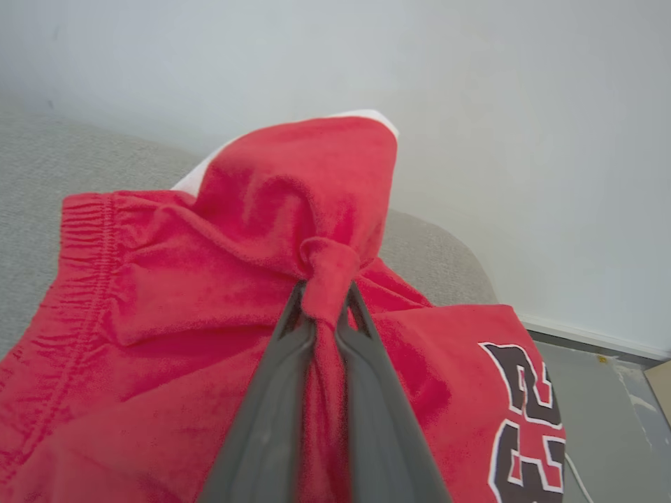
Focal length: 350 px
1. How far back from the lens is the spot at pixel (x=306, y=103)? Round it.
~39 cm.
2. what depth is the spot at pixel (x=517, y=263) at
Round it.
~54 cm.
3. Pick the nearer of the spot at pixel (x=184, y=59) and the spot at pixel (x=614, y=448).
The spot at pixel (x=184, y=59).
